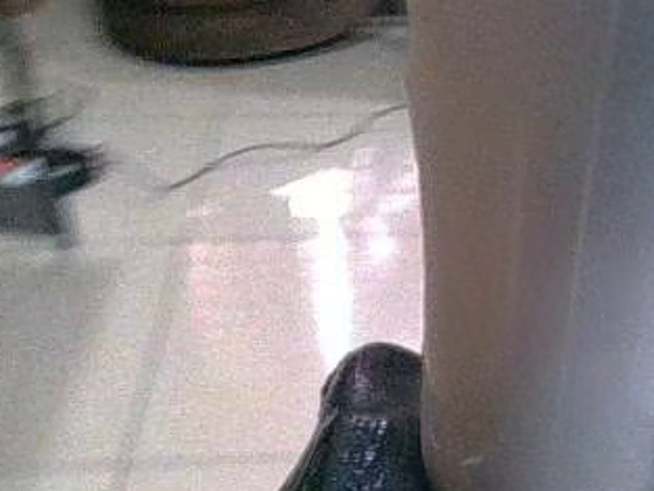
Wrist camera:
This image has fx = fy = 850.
The point at 161,446 and the point at 444,416: which is further from the camera? Answer: the point at 161,446
Tell me the distance between the camera and the point at 49,441. (in mm) No need to be exact. Answer: 1047 mm
How far away from the viewer does the point at 333,456 sit (mm)? No need to be exact. Answer: 65 mm
